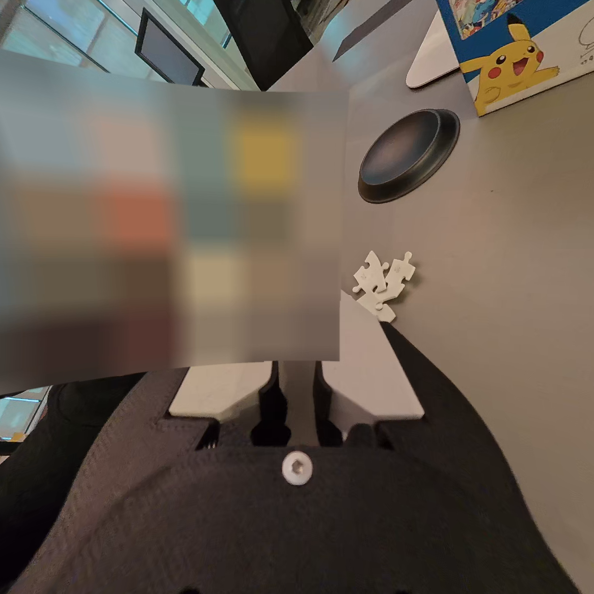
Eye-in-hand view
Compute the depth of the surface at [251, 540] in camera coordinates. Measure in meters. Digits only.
0.041
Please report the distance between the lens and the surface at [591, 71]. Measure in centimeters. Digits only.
14.0
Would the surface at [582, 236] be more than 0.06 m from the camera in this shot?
Yes.
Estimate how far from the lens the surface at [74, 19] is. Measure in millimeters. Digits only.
3219
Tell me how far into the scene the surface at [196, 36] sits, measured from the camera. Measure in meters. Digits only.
3.695
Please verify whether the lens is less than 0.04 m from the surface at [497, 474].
No.
